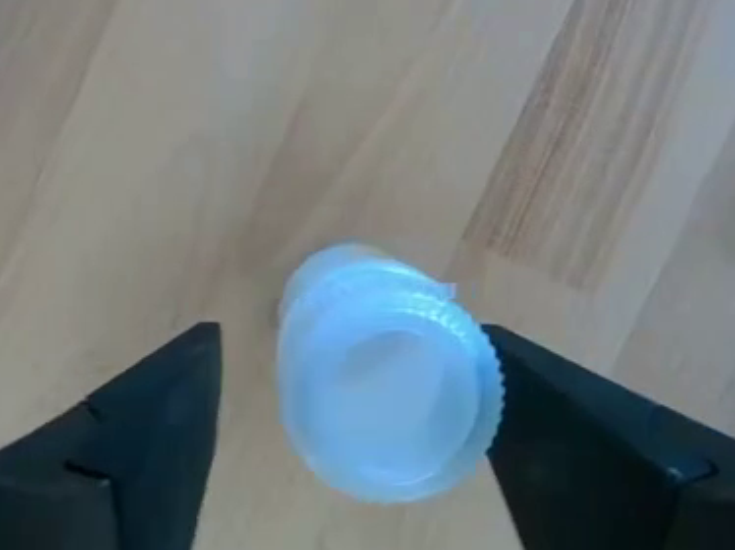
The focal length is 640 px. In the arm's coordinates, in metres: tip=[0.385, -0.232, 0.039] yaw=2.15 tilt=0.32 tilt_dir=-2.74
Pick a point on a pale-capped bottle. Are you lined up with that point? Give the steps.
Pale-capped bottle: at (386, 372)
Going straight down, the gripper lands at: (348, 360)
Error right in the image ≈ 0.003 m
Error up in the image ≈ 0.001 m
Image right, in the arm's axes = (cos(yaw), sin(yaw)) = (cos(2.15), sin(2.15)) = (-0.547, 0.837)
Image up, in the arm's axes = (-sin(yaw), cos(yaw)) = (-0.837, -0.547)
Move = error right · image right + error up · image up = 0.003 · (-0.547, 0.837) + 0.001 · (-0.837, -0.547) = (-0.002, 0.002) m
Target = tip + move = (0.385, -0.232) + (-0.002, 0.002) = (0.383, -0.230) m
Length of the move = √((-0.002)² + 0.002²) = 0.003 m
Lined up (within 0.02 m)? 0.003 < 0.02, so yes
